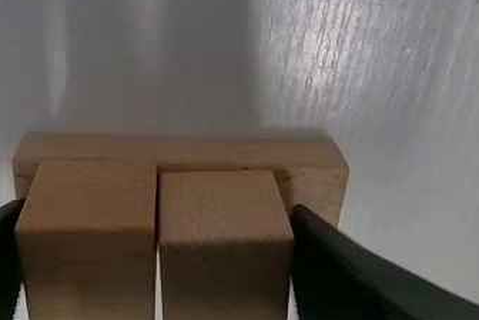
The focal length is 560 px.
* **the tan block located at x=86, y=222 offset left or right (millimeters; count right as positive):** -14
